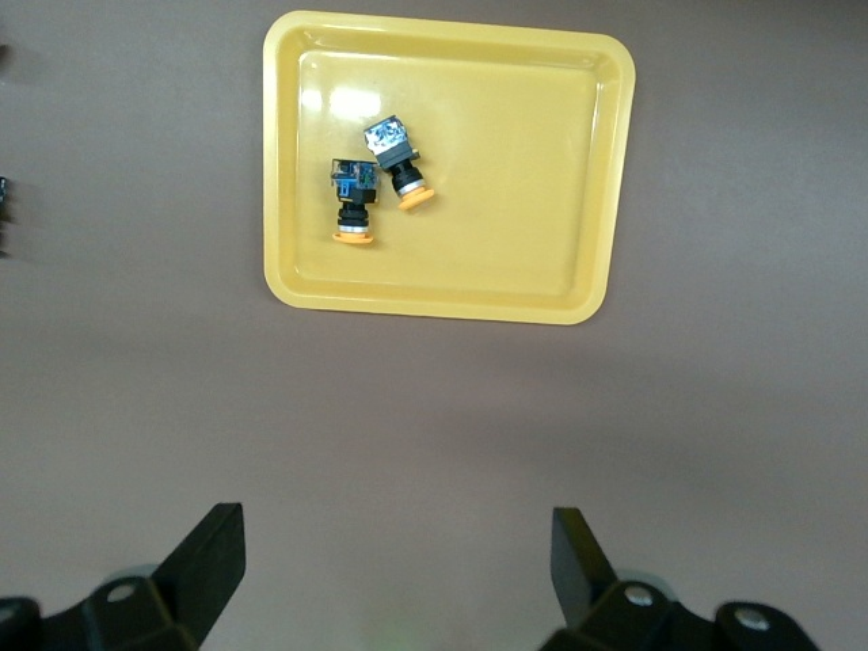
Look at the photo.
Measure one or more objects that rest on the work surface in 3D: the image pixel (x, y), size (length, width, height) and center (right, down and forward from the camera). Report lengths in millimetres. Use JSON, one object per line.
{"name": "yellow plastic tray", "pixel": [520, 134], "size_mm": [333, 265, 26], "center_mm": [9, -141, 501]}

